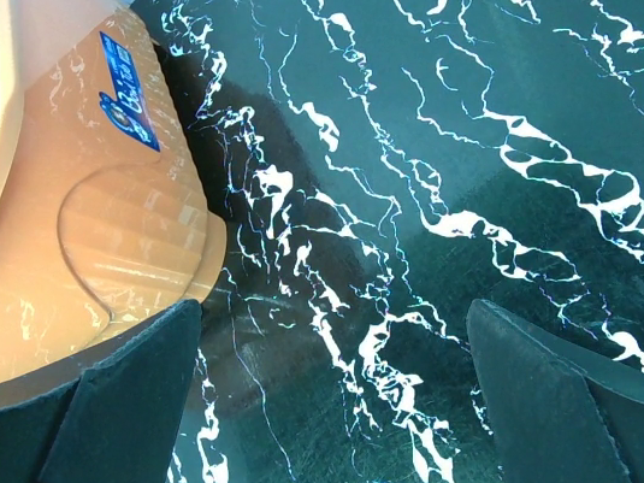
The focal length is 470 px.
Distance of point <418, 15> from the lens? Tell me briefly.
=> Looks like 0.312 m.
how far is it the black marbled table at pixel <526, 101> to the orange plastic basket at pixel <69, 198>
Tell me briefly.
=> approx 0.247 m
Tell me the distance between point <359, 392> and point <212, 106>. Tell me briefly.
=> About 0.274 m, straight-line.
